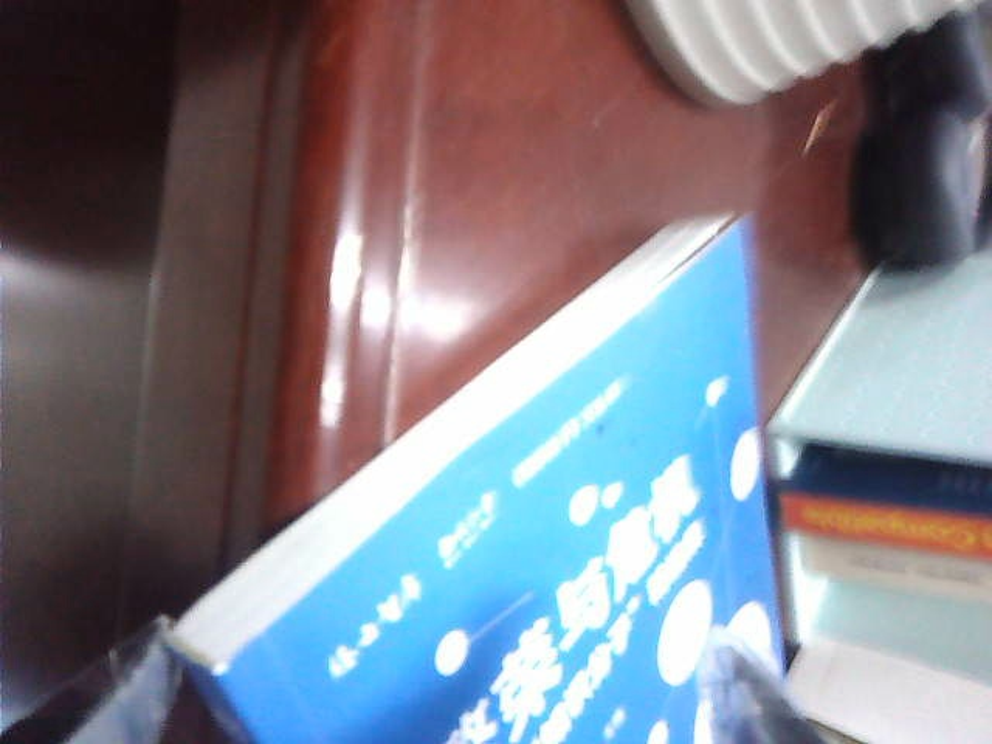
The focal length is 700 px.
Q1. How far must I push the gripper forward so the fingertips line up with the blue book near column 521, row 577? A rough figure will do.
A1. Something like 4 centimetres.

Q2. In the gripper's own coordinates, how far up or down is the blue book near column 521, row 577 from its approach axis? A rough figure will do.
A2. Move 2 centimetres down.

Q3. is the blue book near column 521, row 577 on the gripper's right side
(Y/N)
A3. Y

